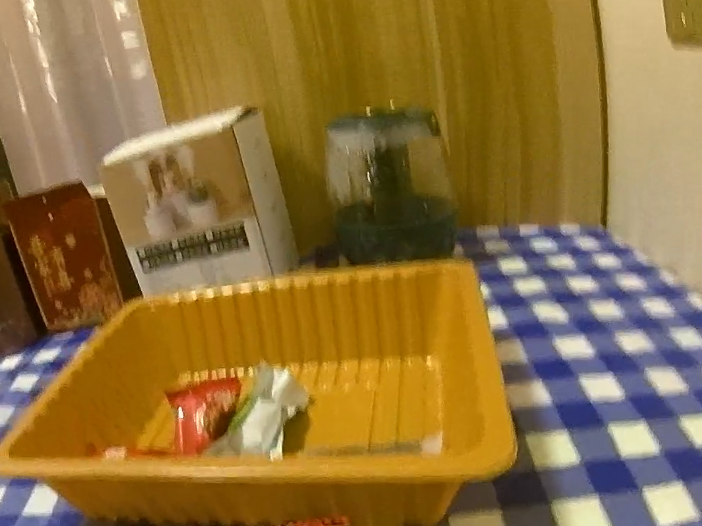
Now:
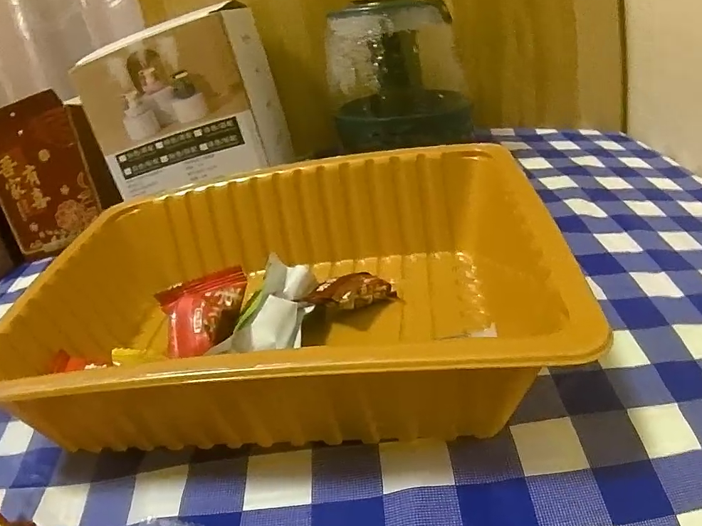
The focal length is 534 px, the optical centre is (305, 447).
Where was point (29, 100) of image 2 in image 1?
[60, 189]
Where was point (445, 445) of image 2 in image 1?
out of view
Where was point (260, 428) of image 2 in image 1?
[246, 512]
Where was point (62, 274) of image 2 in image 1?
[88, 364]
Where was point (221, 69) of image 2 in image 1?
[232, 179]
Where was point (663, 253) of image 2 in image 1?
[614, 355]
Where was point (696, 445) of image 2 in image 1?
out of view
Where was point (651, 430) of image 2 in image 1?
[569, 520]
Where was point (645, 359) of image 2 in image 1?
[575, 458]
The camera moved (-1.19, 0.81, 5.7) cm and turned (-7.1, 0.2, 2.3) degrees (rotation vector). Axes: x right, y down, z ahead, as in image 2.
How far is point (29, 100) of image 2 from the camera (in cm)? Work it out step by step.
Same point in image 1: (60, 189)
Lens distortion: too large to triangulate
Depth ≈ 35.4 cm
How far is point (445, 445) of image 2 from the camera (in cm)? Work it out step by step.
Same point in image 1: out of view, so can't triangulate
Depth ≈ 20.9 cm
